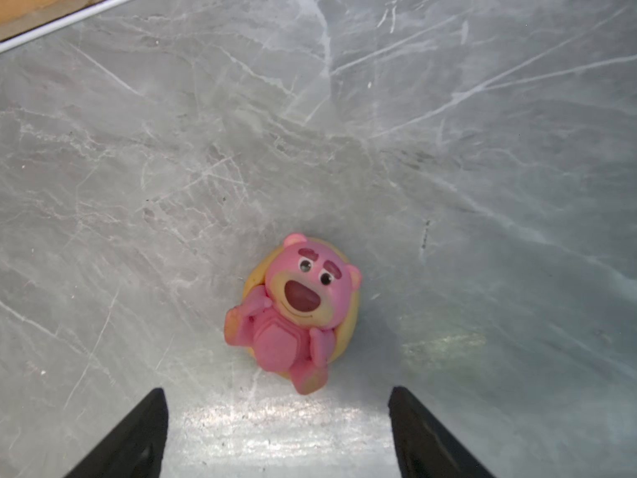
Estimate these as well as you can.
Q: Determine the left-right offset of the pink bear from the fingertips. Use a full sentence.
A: To line the gripper up with the pink bear, it needs to move 0.6 cm right.
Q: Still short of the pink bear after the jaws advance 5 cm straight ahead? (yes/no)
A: No.
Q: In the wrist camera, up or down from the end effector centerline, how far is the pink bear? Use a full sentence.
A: To line the gripper up with the pink bear in its own frame, it must move 1.4 cm up.
